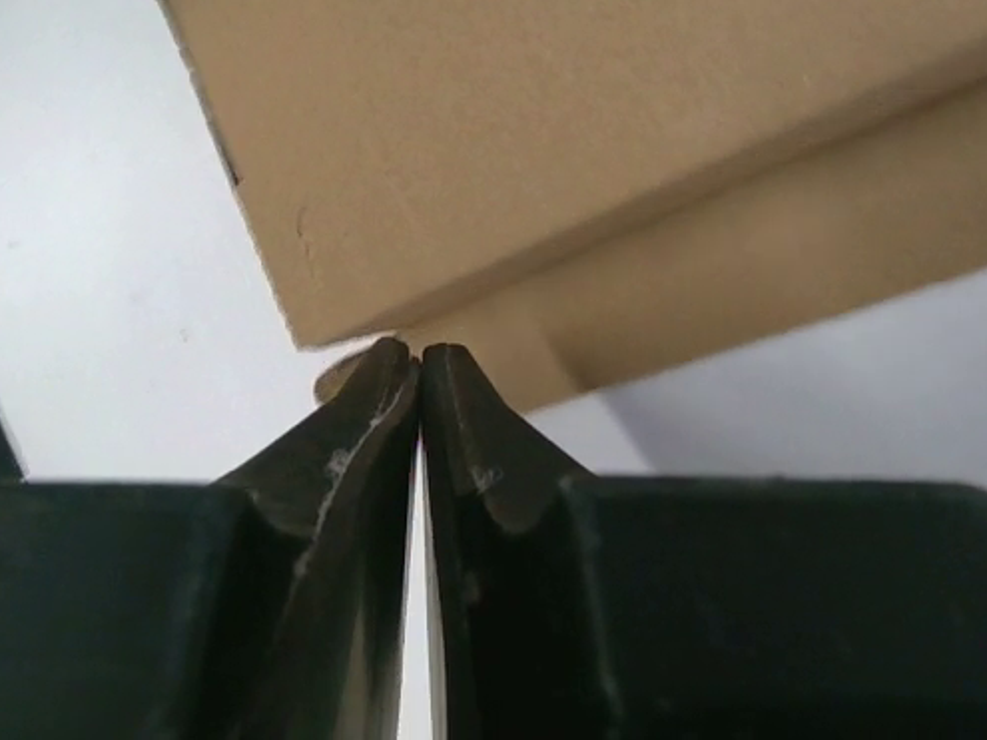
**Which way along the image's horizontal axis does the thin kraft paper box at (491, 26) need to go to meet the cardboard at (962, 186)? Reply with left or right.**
right

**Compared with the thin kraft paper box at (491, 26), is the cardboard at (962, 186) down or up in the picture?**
down

